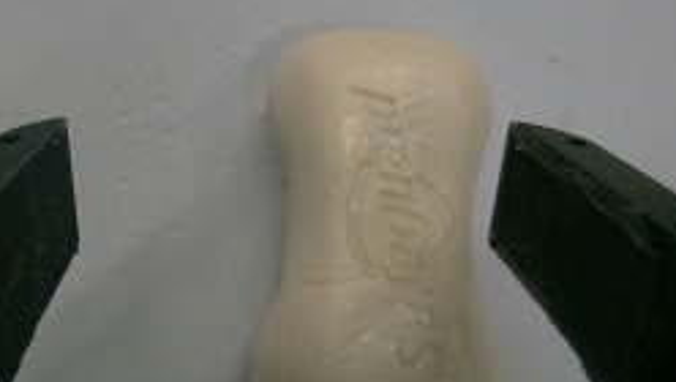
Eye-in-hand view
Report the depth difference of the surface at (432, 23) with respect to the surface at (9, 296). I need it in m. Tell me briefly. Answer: Roughly 0.091 metres.
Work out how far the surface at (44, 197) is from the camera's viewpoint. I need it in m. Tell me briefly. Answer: 0.089 metres from the camera.
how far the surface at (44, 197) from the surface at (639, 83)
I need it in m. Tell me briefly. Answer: Straight line: 0.157 metres.
